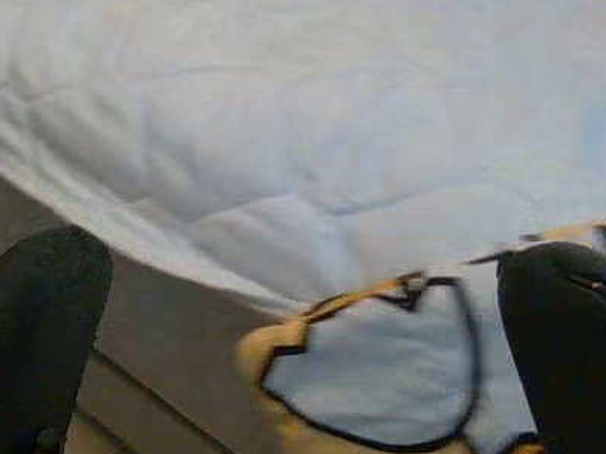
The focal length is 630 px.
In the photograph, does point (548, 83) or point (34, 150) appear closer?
point (548, 83)

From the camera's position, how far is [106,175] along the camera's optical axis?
0.45 metres

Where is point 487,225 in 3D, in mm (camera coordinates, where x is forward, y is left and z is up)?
(351, -99, 1)

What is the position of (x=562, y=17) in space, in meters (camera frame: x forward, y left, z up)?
(0.497, -0.197, 0.160)

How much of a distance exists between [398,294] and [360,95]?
157 millimetres

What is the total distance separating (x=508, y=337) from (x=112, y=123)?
401mm

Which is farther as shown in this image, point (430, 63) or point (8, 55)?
point (8, 55)

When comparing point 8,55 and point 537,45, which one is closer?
point 537,45

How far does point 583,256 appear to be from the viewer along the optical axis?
0.09 meters

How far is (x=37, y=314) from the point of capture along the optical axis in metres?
0.07

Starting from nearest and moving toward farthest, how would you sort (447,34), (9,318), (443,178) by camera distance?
(9,318)
(443,178)
(447,34)

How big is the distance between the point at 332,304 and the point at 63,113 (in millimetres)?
270

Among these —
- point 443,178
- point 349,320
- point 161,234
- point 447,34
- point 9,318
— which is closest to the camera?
point 9,318

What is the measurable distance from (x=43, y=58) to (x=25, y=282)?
1.624 feet

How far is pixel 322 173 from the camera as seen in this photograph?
15.50 inches

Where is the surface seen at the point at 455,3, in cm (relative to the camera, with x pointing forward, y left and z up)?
(52.2, -12.3, 18.1)

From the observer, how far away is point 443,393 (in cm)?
31.1

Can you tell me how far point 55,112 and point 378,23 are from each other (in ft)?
0.86

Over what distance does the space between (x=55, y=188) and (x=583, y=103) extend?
37.5 centimetres

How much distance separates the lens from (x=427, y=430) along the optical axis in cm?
31.6

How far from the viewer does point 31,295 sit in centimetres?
7.3

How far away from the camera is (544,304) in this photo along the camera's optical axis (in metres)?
0.09

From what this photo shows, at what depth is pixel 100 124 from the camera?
0.46 m
